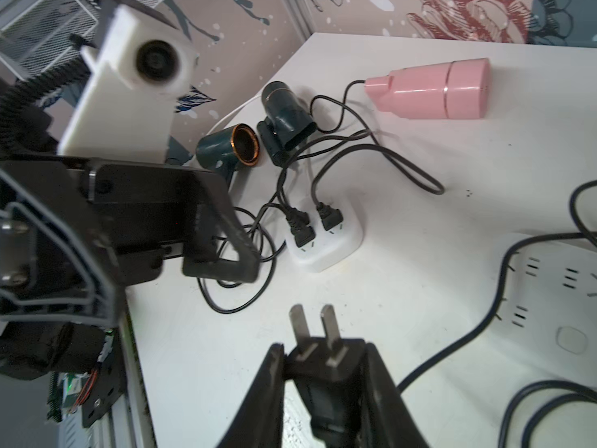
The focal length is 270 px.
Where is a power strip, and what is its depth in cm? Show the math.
Pixel: (567, 311)
Endpoints: (547, 371), (592, 252)
Size in pixels = sqrt((592 - 547)**2 + (371 - 252)**2) = 127 px
Physical size ~ 9.7 cm
Depth = focal length * physical size / size in pixels = 270 * 9.7 / 127 = 20.6 cm
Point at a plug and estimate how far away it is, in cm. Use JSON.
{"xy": [319, 386], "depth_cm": 7.9}
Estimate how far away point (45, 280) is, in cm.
11.9
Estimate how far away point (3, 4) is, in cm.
42.2
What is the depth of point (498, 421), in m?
0.218
